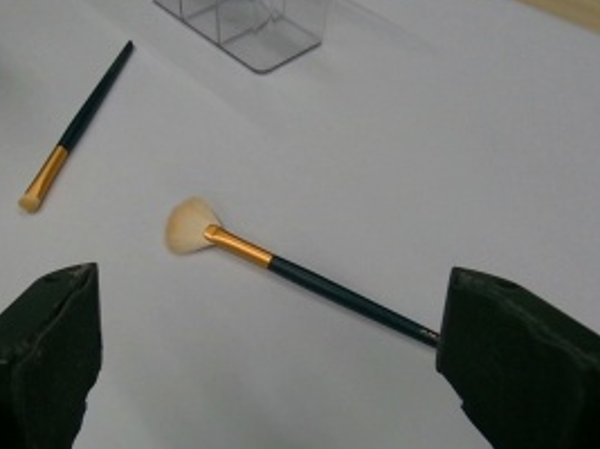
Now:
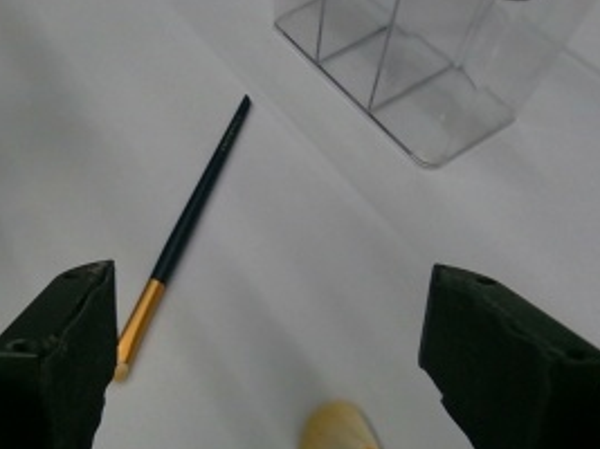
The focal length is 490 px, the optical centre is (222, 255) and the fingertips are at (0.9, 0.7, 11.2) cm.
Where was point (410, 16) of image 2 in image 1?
out of view
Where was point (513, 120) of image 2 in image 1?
[320, 43]
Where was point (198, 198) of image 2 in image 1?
[95, 98]
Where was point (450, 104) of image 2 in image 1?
[276, 37]
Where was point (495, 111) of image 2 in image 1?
[307, 39]
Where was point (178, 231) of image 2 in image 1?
[79, 116]
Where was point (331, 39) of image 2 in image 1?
[190, 4]
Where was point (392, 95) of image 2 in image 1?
[235, 34]
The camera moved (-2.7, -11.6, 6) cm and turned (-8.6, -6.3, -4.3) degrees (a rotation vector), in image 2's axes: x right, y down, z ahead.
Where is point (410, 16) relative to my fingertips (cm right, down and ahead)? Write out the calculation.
Match in image 1: out of view, so can't triangulate
Depth ≈ 18.1 cm
Right of the camera = (x − centre x) × depth / focal length = (410 − 222) × 18.1 / 490 = 6.9 cm
Down from the camera = (y − centre y) × depth / focal length = (16 − 255) × 18.1 / 490 = -8.8 cm
From the fingertips = (right, down, depth) − fingertips = (6.9, -8.8, 18.1) − (0.9, 0.7, 11.2) = (6.0, -9.5, 6.9) cm
If I closed now, would that point be between the fingertips? no
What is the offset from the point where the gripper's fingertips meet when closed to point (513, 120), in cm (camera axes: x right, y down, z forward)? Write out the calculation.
Match in image 1: (320, 43)
Lens distortion: small
Without the rotation = (320, 43) rotated by (8.6, 6.3, 4.3) degrees = (409, -49)
Shift in y = -49 − 120 = -169 px
Pixels from centre = -49 − 255 = -304 px
Depth = (focal length × move down − pixels from centre × move ahead) / shift = (490 × (-11.6) − (-304) × 6) / (-169) = (-5684 − (-1824)) / (-169) = -3860 / (-169) = 22.8 cm
Right of the camera ≈ 13.7 cm
Down from the camera ≈ -6.4 cm
From the fingertips = (right, down, depth) − fingertips = (13.7, -6.4, 22.8) − (0.9, 0.7, 11.2) = (12.8, -7.1, 11.6) cm
If I closed now, would that point be between the fingertips? no
